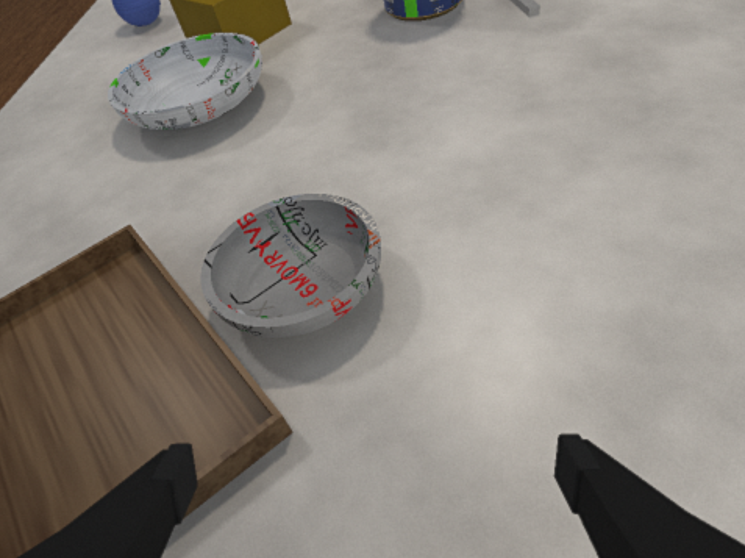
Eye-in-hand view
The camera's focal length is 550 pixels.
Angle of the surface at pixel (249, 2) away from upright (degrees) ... 0
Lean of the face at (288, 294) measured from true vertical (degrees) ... 90
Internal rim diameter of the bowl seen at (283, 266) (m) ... 0.07
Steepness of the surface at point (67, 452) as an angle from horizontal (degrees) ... 0
